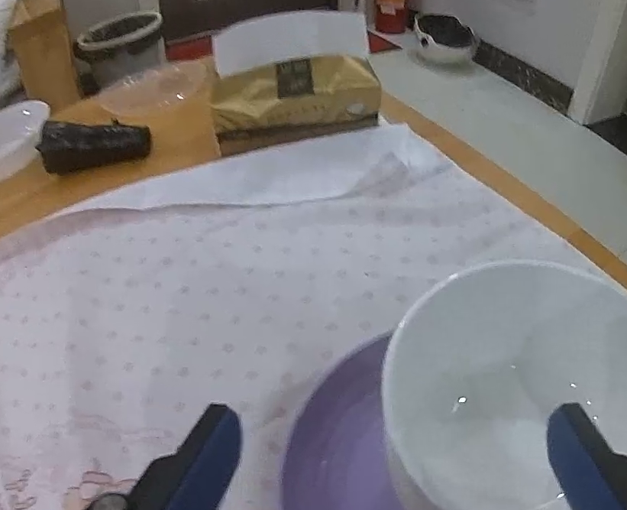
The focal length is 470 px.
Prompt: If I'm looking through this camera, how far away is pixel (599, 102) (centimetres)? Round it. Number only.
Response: 134

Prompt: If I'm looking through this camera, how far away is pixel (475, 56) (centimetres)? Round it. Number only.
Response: 168

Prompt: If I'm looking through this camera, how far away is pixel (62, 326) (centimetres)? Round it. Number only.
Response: 31

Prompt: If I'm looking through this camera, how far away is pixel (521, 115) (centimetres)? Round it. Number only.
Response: 142

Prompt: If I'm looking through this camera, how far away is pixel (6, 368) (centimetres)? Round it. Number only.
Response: 28

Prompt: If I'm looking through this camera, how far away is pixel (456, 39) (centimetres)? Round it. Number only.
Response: 161

